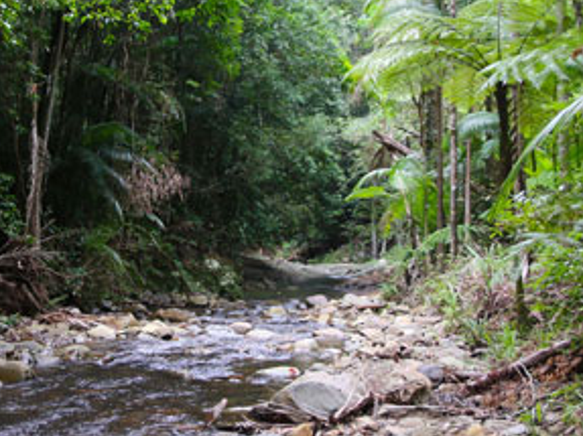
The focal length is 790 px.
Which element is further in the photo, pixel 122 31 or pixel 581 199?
pixel 122 31

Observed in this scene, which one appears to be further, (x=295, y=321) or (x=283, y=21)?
(x=283, y=21)

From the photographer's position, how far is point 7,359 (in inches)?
319

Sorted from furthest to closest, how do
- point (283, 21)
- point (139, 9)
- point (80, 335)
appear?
point (283, 21) > point (80, 335) > point (139, 9)

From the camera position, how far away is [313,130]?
20.4 metres

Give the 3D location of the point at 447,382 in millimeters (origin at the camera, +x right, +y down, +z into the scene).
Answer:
(1189, 1269, 6453)

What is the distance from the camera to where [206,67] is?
58.3 feet

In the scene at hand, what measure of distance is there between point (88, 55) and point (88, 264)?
4.45m

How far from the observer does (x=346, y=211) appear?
28.2 m

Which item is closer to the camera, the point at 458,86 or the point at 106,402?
the point at 106,402

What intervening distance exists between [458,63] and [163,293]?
28.0ft

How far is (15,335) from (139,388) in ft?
10.7

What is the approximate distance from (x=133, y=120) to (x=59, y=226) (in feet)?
9.06

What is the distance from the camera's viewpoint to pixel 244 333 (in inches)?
439

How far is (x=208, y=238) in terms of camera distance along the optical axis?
18.8m

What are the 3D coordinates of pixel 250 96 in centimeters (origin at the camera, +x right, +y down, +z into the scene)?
(-102, -298, 1901)

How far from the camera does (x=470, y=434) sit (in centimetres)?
503

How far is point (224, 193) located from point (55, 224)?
6.52 metres

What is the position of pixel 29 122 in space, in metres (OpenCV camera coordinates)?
(-4.62, -1.67, 13.32)

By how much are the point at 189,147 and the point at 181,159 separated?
0.38 metres

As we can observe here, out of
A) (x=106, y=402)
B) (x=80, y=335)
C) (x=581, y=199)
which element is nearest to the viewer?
(x=581, y=199)

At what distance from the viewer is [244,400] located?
6.71 m

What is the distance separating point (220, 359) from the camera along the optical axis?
890 cm
